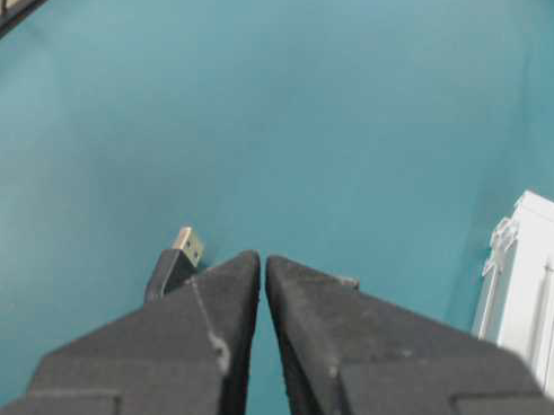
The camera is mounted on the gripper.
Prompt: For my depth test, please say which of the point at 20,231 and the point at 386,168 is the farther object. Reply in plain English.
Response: Of the pair the point at 20,231 and the point at 386,168, the one farther out is the point at 386,168.

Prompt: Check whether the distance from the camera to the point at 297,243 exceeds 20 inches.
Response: No

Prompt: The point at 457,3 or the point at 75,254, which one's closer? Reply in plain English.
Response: Of the two, the point at 75,254 and the point at 457,3, the one nearest the camera is the point at 75,254.

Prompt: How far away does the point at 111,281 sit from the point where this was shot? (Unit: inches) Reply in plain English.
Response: The point at 111,281 appears at a camera distance of 10.2 inches.

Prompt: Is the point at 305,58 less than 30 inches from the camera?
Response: Yes

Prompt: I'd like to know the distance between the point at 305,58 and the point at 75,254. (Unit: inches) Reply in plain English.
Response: From the point at 305,58 to the point at 75,254 it is 6.8 inches.

